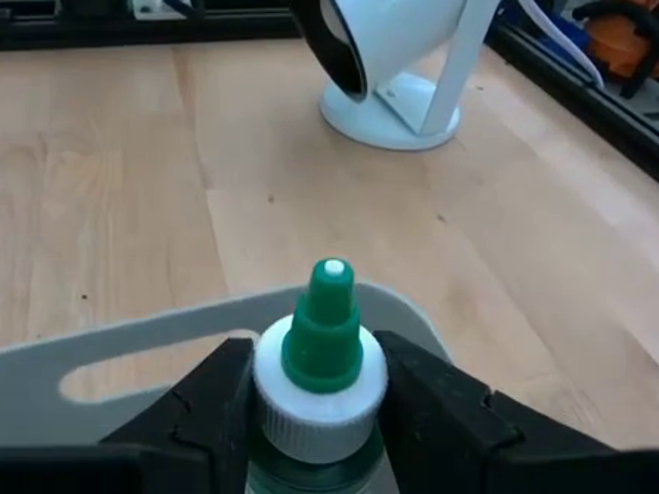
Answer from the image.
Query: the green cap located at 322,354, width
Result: 1cm
